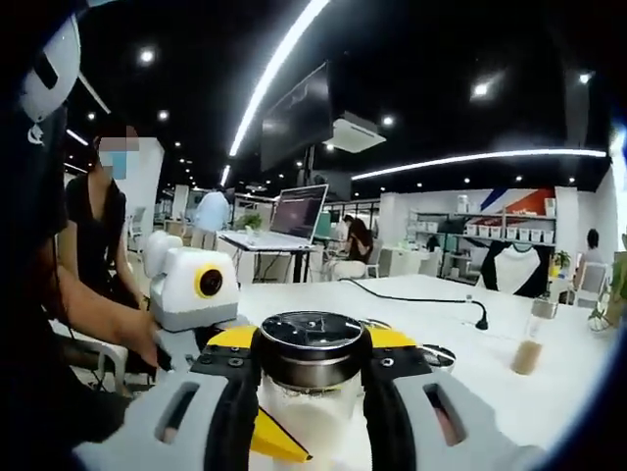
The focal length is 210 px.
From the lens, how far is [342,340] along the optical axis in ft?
0.278

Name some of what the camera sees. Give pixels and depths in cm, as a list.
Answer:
- dark steel cap [312,339]: 8.7 cm

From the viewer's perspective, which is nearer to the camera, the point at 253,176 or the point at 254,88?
the point at 254,88

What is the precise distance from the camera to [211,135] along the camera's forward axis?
384.0cm

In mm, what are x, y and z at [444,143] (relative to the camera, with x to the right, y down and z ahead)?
(2509, -1729, 3052)

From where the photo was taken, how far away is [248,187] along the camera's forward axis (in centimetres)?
569.5

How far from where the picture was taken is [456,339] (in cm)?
30.3

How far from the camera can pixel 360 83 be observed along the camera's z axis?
7.055 feet

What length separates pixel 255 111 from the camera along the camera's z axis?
257.6 centimetres

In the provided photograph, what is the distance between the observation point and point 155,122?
2972 millimetres

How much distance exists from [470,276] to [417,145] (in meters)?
2.841

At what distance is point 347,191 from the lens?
6.839ft

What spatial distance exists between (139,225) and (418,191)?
682.4 cm

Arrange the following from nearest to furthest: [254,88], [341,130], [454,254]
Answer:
1. [254,88]
2. [341,130]
3. [454,254]

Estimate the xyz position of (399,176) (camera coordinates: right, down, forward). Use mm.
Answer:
(2379, -1603, 5120)

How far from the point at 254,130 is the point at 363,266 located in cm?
331.5

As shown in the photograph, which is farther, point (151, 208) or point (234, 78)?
point (151, 208)

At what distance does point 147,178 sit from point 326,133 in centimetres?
502.8
